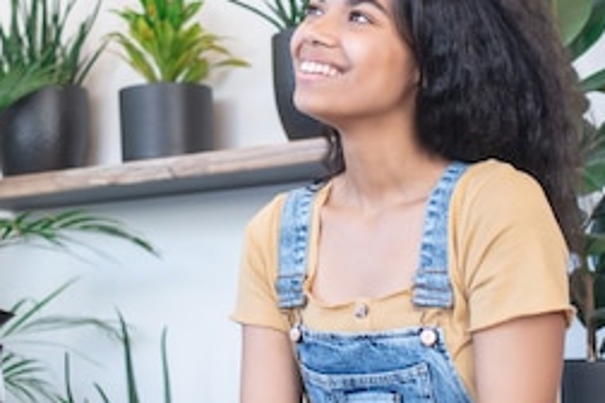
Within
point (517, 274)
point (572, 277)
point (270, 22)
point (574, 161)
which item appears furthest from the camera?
point (270, 22)

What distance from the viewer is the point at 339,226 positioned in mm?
1772

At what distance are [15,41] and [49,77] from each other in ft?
0.41

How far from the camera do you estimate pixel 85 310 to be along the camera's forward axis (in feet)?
10.7

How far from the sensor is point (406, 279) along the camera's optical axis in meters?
1.67

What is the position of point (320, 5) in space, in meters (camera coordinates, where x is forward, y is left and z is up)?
(1.84, -0.02, 0.25)

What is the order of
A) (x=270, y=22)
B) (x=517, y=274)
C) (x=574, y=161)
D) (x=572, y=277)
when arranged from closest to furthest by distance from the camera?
1. (x=517, y=274)
2. (x=574, y=161)
3. (x=572, y=277)
4. (x=270, y=22)

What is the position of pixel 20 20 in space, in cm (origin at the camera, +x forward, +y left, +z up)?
(339, 67, 43)

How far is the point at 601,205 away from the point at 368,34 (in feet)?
2.19

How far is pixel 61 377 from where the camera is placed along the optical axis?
3.29 meters

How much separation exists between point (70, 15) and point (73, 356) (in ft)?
2.59

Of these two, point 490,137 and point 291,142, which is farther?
point 291,142

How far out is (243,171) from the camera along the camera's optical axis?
2730 millimetres

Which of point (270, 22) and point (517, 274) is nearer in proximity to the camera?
point (517, 274)

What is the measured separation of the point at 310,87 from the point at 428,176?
0.58ft

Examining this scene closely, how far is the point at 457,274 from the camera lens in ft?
5.35

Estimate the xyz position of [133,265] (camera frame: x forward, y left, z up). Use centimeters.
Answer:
(320, 37, -14)

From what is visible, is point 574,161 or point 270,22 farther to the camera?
point 270,22

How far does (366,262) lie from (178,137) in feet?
4.14

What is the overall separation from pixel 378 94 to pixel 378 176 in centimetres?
10

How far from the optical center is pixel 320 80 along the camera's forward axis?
1769mm

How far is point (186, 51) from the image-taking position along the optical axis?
2.96m

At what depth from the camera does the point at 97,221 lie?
320cm
